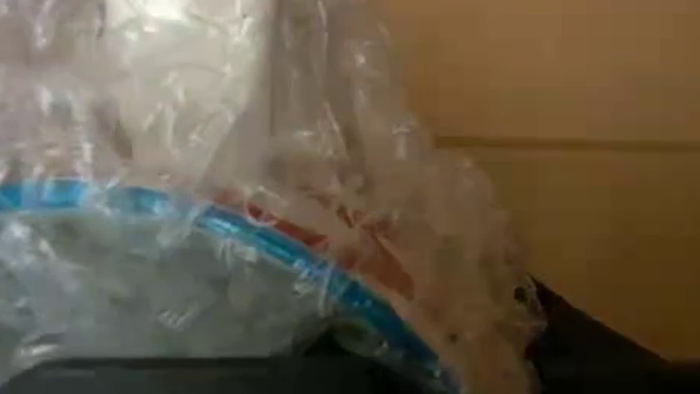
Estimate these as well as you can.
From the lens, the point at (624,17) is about 6 in away.
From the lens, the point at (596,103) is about 6 in away.
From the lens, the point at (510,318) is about 3 in away.
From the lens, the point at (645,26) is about 6 in away.
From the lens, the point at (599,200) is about 6 in away.
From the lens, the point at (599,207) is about 6 in away.
